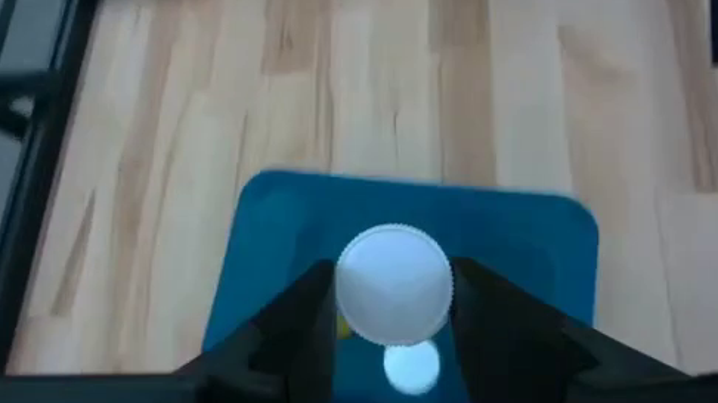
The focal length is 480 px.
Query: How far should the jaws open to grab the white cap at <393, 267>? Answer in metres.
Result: Just about 0.022 m.
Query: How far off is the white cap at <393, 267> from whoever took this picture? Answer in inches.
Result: Maybe 3.7 in.
